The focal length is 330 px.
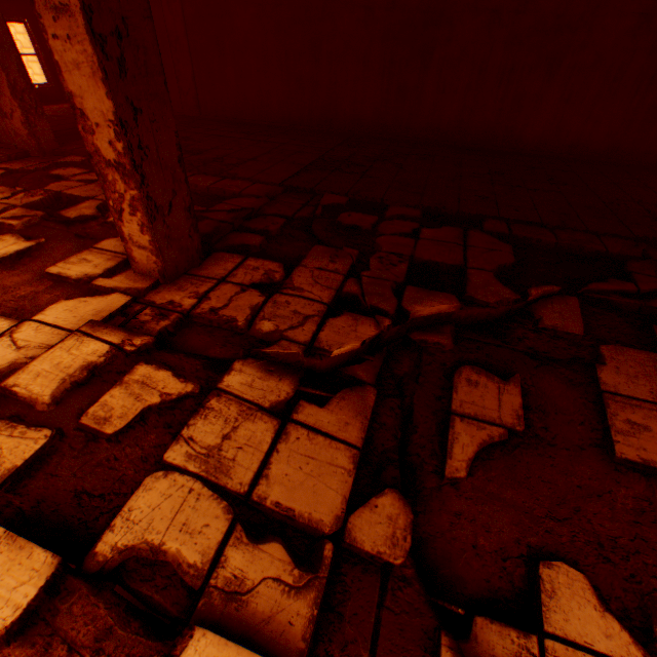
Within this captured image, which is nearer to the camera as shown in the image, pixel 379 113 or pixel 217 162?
pixel 217 162

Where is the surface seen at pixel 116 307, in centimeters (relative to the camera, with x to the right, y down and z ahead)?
(-178, -18, 276)

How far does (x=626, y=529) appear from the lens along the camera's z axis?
2.06 m

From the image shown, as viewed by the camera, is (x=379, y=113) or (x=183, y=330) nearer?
(x=183, y=330)

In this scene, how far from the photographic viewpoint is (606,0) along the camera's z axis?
617cm

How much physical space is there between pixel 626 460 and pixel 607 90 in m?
8.36

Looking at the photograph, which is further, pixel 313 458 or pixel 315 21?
pixel 315 21

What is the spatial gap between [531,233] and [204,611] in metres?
4.93

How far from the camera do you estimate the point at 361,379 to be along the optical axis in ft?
8.58

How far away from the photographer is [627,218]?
4805 millimetres

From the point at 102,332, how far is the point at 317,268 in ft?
6.50

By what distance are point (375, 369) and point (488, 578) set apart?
1.49 metres

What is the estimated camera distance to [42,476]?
5.70 feet

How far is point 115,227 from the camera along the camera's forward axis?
404cm

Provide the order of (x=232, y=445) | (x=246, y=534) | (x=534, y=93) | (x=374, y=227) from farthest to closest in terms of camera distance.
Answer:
(x=534, y=93) > (x=374, y=227) > (x=232, y=445) > (x=246, y=534)

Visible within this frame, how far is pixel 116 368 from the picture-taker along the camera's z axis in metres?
2.28

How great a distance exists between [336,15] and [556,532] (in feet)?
33.0

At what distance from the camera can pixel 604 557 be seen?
1.97 m

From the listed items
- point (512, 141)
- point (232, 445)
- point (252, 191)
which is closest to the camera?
point (232, 445)

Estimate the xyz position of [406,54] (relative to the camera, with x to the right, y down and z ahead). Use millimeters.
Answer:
(1773, -6259, 7516)

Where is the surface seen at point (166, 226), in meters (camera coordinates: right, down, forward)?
(-1.44, -0.91, 2.93)

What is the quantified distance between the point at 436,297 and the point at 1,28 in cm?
792

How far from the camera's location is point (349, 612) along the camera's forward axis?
1603 millimetres
